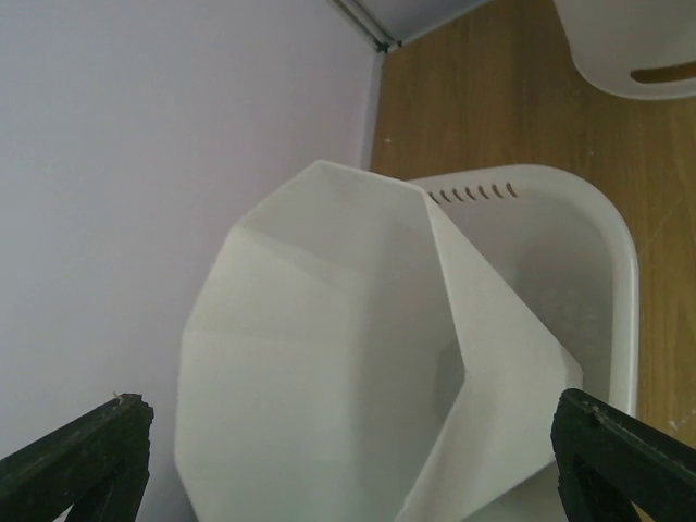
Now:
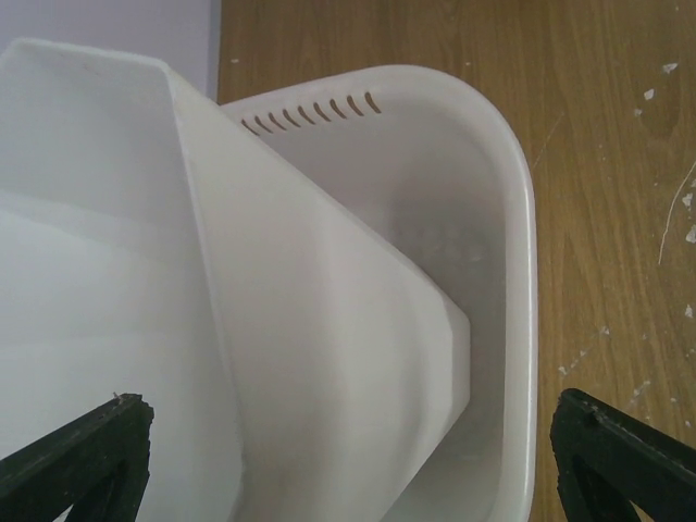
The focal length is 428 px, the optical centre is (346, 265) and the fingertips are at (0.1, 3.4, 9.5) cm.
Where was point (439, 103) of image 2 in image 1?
[565, 195]
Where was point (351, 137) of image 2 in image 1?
[492, 213]
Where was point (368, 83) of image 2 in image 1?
[509, 176]
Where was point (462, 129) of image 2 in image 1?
[582, 215]
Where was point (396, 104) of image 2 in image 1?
[530, 193]
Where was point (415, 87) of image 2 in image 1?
[547, 182]
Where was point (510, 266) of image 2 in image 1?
[616, 319]
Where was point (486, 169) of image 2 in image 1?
[600, 245]
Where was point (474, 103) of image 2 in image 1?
[593, 197]
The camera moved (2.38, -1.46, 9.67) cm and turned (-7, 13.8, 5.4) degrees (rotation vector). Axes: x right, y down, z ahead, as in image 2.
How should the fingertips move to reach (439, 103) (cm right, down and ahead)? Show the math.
Match in image 1: (565, 195)
Lens distortion: small
Corrected for the turn = (565, 195) rotated by (7, -13.8, -5.4) degrees = (442, 134)
Disparity in y = 134 − 103 = 31 px
Pixels from centre = 134 − 265 = -131 px
Depth = (focal length × move down − pixels from centre × move ahead) ÷ disparity = (428 × (-1.46) − (-131) × 9.67) ÷ 31 = (-624.88 − (-1266.77)) ÷ 31 = 641.89 ÷ 31 = 20.7 cm
Right of the camera = (x − centre x) × depth ÷ focal length = (439 − 346) × 20.7 ÷ 428 = 4.5 cm
Down from the camera = (y − centre y) × depth ÷ focal length = (103 − 265) × 20.7 ÷ 428 = -7.8 cm
Offset = (right, down, depth) − fingertips = (4.5, -7.8, 20.7) − (0.1, 3.4, 9.5) = (4.4, -11.2, 11.2) cm
Between the fingers? no
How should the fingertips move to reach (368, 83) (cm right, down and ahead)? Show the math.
Match in image 1: (509, 176)
Lens distortion: small
Corrected for the turn = (509, 176) rotated by (7, -13.8, -5.4) degrees = (391, 116)
Disparity in y = 116 − 83 = 33 px
Pixels from centre = 116 − 265 = -149 px
Depth = (focal length × move down − pixels from centre × move ahead) ÷ disparity = (428 × (-1.46) − (-149) × 9.67) ÷ 33 = (-624.88 − (-1440.83)) ÷ 33 = 815.95 ÷ 33 = 24.7 cm
Right of the camera = (x − centre x) × depth ÷ focal length = (368 − 346) × 24.7 ÷ 428 = 1.3 cm
Down from the camera = (y − centre y) × depth ÷ focal length = (83 − 265) × 24.7 ÷ 428 = -10.5 cm
Offset = (right, down, depth) − fingertips = (1.3, -10.5, 24.7) − (0.1, 3.4, 9.5) = (1.2, -13.9, 15.2) cm
Between the fingers? no
